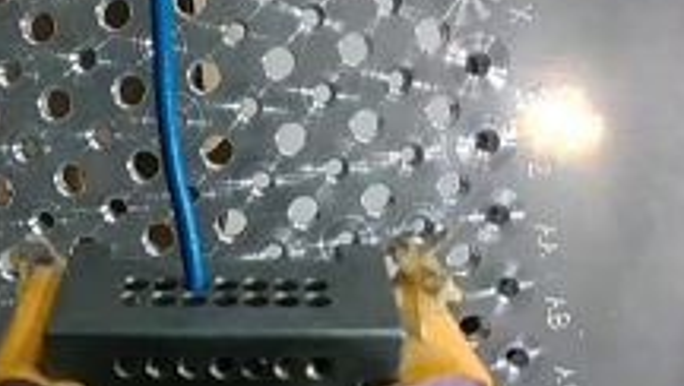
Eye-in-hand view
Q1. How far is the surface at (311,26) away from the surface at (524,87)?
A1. ~2.4 in

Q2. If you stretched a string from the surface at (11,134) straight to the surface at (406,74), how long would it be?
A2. ~4.4 in

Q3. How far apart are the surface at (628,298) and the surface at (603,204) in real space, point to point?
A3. ~1.1 in

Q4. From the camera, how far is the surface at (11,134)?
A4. ~10.2 in

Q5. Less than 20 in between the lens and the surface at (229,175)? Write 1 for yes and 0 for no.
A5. 1

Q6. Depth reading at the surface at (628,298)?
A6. ~11.1 in

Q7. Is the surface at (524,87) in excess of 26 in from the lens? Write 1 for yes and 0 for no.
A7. 0

